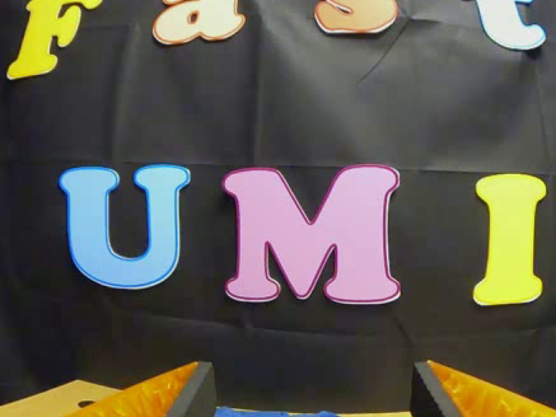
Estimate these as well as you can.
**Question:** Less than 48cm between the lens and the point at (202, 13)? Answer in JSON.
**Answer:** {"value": false}

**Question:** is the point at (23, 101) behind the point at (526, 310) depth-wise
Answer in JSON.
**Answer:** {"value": true}

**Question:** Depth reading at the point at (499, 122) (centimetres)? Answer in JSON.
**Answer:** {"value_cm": 77}

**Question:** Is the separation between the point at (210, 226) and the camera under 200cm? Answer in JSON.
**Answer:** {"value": true}

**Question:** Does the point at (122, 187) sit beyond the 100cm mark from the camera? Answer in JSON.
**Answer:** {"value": false}

